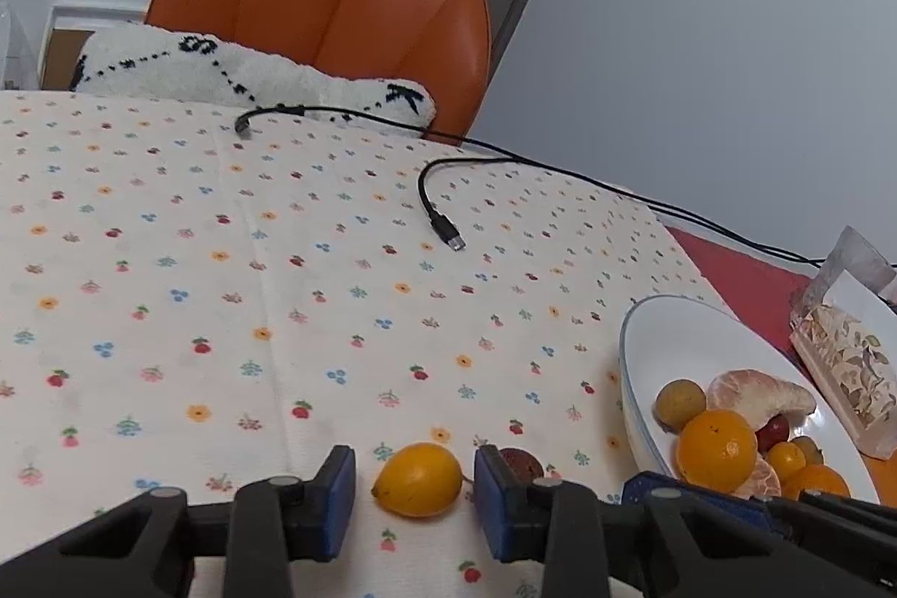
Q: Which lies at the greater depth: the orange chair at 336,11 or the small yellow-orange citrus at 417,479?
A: the orange chair
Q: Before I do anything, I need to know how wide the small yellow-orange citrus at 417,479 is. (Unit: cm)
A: 2.6cm
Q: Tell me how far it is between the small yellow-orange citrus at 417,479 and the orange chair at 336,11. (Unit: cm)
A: 72.9cm
